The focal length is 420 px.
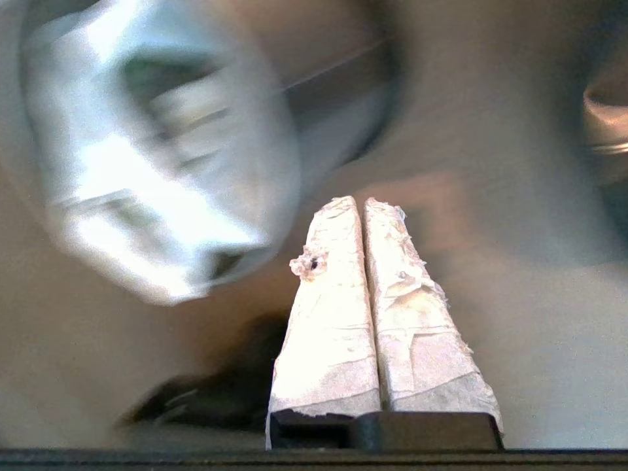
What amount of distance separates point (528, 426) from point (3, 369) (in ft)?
4.040

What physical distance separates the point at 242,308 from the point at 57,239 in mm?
384

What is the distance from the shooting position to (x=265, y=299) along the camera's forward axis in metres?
0.690

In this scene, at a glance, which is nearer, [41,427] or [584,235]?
[584,235]

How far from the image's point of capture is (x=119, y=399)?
3.269 feet

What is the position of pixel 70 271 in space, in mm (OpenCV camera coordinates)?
(-469, 70, 823)

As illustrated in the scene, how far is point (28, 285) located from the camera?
2.925 ft

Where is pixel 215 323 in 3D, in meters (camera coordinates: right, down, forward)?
(-0.175, 0.157, 0.757)

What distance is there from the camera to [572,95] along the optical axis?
1.392ft

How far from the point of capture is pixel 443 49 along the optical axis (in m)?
0.446

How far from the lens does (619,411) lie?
0.571 meters

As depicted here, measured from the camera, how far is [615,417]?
57.8 centimetres

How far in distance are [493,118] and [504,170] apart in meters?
0.061

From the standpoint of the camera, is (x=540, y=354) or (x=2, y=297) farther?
(x=2, y=297)

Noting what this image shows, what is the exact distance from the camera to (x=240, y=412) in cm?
51.2

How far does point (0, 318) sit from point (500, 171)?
1.099 m

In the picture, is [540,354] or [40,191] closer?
[540,354]

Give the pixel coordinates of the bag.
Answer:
[151,170]
